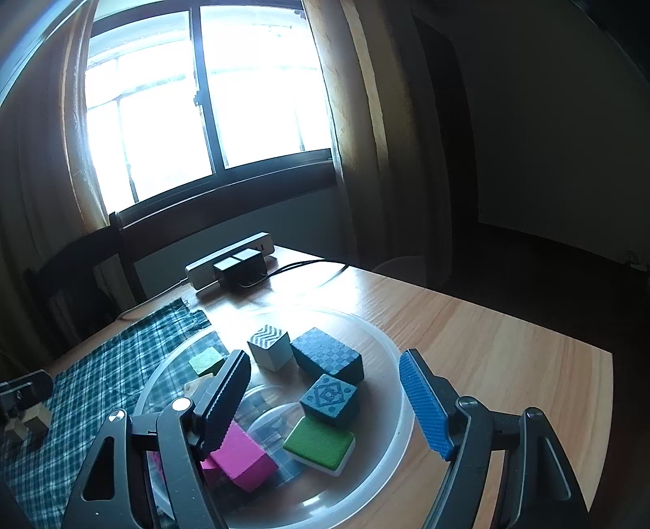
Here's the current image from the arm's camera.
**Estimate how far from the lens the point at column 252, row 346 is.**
Maybe 22.1 cm.

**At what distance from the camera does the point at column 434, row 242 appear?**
That's 134.5 cm.

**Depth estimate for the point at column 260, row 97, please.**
About 79.2 cm from the camera.

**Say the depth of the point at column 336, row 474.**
12.3 cm, roughly.

